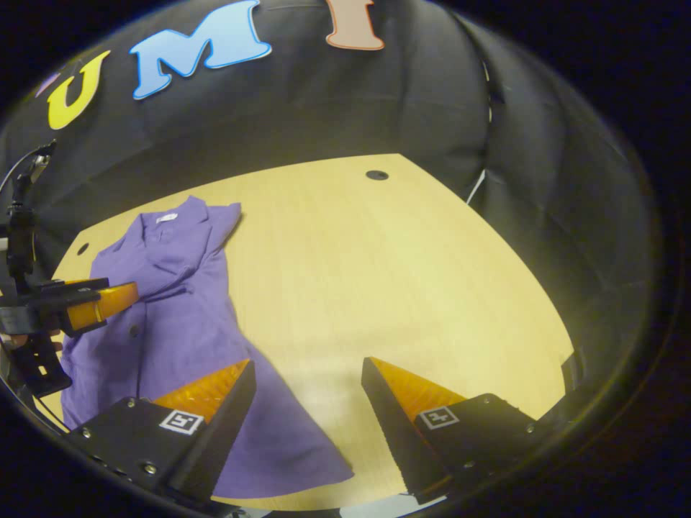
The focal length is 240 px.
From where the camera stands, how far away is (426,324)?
0.875ft

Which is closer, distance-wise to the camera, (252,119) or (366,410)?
(366,410)

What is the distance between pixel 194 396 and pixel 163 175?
0.691 m

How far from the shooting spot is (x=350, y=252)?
35.6 cm

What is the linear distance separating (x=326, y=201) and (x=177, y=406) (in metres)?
0.452

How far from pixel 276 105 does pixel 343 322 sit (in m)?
0.573

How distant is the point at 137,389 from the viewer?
0.150 m

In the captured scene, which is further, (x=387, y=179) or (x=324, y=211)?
(x=387, y=179)

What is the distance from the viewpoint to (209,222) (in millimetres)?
384

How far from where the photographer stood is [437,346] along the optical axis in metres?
0.244

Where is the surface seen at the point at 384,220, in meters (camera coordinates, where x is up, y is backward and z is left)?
(0.079, -0.414, -0.072)

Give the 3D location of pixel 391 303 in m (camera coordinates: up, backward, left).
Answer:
(-0.065, -0.289, -0.060)

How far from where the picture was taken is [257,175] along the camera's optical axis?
22.48 inches

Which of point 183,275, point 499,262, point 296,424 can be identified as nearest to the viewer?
point 296,424

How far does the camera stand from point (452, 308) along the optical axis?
28.1 cm

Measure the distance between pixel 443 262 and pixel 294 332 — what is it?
0.246 metres

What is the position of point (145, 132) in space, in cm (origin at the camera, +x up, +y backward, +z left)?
(39.5, -34.3, 49.8)

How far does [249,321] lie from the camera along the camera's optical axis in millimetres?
263

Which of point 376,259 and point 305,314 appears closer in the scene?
point 305,314

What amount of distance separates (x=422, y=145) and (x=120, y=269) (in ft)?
2.834

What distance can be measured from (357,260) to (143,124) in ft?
2.173

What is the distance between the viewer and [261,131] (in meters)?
0.488

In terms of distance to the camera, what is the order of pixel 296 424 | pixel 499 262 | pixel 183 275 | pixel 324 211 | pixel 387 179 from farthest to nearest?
pixel 387 179
pixel 324 211
pixel 499 262
pixel 183 275
pixel 296 424
